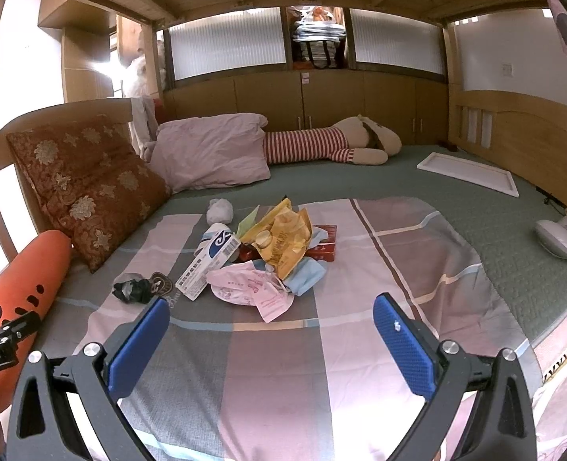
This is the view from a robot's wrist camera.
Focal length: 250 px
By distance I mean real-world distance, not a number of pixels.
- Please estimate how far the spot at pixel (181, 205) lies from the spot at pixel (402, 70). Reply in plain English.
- Roughly 151.4 cm in a straight line.
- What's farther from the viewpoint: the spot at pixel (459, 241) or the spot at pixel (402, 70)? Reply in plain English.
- Looks like the spot at pixel (402, 70).
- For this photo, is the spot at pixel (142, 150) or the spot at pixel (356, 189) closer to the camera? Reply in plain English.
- The closer one is the spot at pixel (356, 189).
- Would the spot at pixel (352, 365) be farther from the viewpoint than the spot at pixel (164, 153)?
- no
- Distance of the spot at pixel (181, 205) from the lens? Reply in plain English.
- About 75.1 cm.
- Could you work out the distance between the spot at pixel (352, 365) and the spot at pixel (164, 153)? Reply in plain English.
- Estimated: 94.6 cm.
